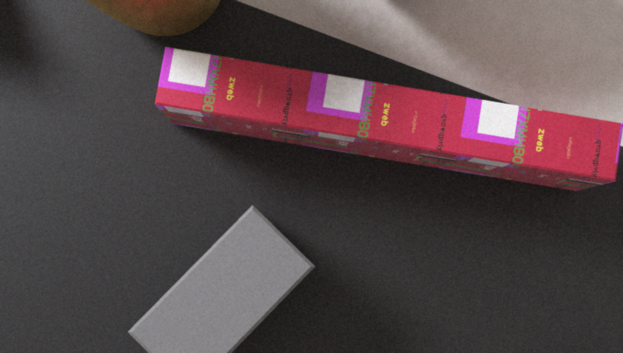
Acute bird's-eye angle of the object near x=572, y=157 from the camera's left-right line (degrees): 9 deg
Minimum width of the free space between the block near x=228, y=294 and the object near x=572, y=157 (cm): 3 centimetres
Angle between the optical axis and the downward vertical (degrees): 5 deg
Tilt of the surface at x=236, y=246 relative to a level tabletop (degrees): 0 deg
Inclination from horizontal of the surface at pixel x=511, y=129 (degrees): 0 deg
